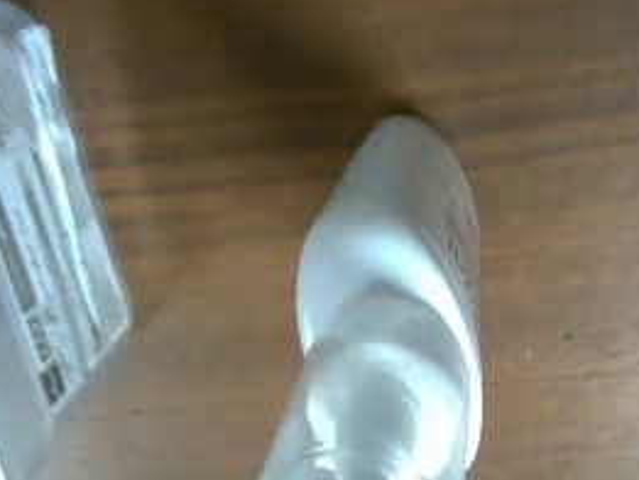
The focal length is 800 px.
Q: Quick check: how far is the spot at pixel (478, 214) from the spot at pixel (312, 121)? In centimetres, please. Reply in plain English.
A: approx 5.6 cm
Q: How much is the distance from the spot at pixel (459, 424) to the spot at pixel (33, 375)? In centimetres, please. Reply in plain English.
A: 10.9 cm
Q: Which is farther from the spot the photo was taken from, the spot at pixel (459, 424) or the spot at pixel (312, 121)? Reply in plain English.
A: The spot at pixel (312, 121) is further away.
